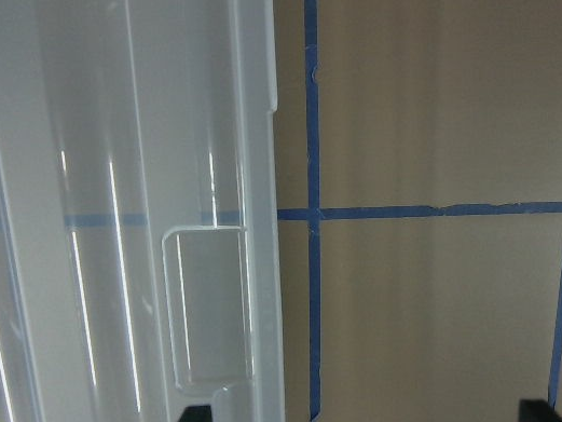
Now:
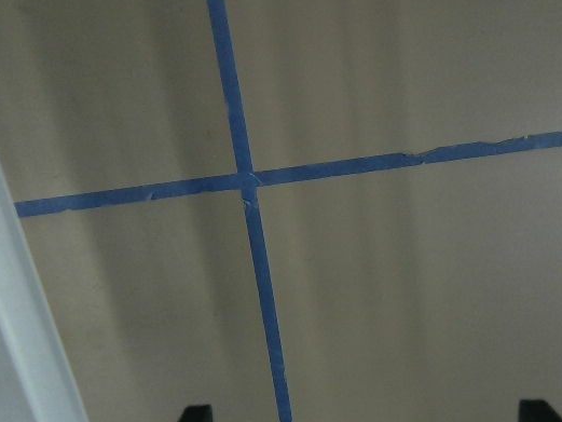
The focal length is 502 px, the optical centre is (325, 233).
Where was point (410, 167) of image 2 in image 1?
[434, 217]
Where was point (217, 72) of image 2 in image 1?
[305, 134]
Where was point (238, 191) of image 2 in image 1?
[307, 222]
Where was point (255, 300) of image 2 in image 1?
[305, 308]
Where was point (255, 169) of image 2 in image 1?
[321, 207]
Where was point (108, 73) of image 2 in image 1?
[227, 127]
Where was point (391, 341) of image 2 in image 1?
[405, 351]
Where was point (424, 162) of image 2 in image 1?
[444, 214]
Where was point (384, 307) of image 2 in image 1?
[403, 323]
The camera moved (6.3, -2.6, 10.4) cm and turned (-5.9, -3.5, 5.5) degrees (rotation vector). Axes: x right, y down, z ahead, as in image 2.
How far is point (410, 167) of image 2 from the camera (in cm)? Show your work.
Same point in image 1: (434, 217)
Lens distortion: small
Without the rotation = (434, 217) rotated by (5.9, 3.5, -5.5) degrees = (463, 152)
Shift in x = 463 − 410 = 53 px
Pixels from centre = 463 − 325 = 138 px
Depth = (focal length × move right − pixels from centre × move ahead) ÷ shift = (502 × 6.3 − 138 × 10.4) ÷ 53 = (3162.6 − 1435.2) ÷ 53 = 1727.4 ÷ 53 = 32.6 cm
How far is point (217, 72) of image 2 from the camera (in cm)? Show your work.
Same point in image 1: (305, 134)
Lens distortion: small
Without the rotation = (305, 134) rotated by (5.9, 3.5, -5.5) degrees = (323, 80)
Shift in x = 323 − 217 = 106 px
Pixels from centre = 323 − 325 = -2 px
Depth = (focal length × move right − pixels from centre × move ahead) ÷ shift = (502 × 6.3 − (-2) × 10.4) ÷ 106 = (3162.6 − (-20.8)) ÷ 106 = 3183.4 ÷ 106 = 30.0 cm
